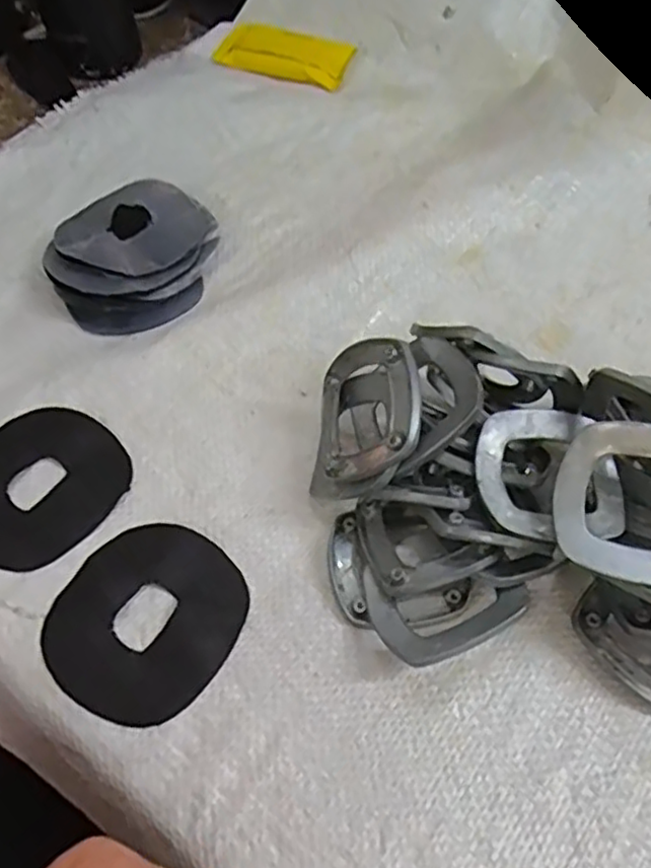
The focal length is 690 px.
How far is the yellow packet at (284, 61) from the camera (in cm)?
51.3
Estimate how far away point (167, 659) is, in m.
0.293
